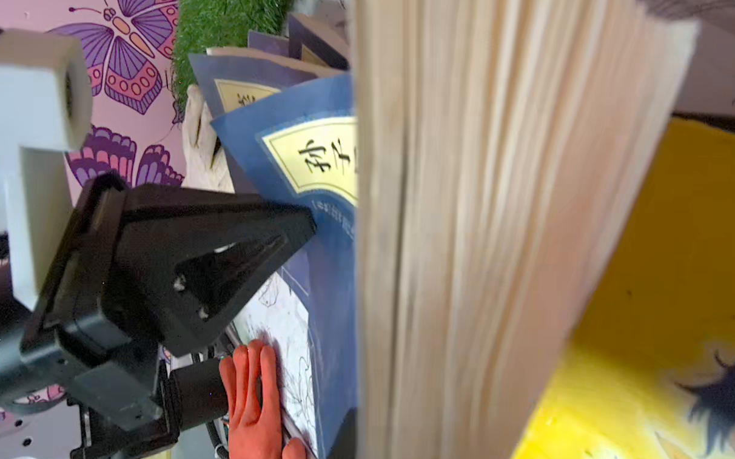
For this image, determine the depth of pixel (x=168, y=174).
Answer:
About 69.7 cm.
I want the one farther from the camera, pixel (x=250, y=116) or pixel (x=2, y=111).
Answer:
Pixel (x=250, y=116).
What's the z-distance of pixel (x=673, y=271) from the camera?
Answer:
About 9.7 cm.
Let me check the distance from pixel (x=677, y=191) to pixel (x=638, y=392).
Answer:
About 5.2 cm.
Can you see whether pixel (x=551, y=410) or pixel (x=638, y=392) is farther from the camera?
Answer:
Pixel (x=551, y=410).
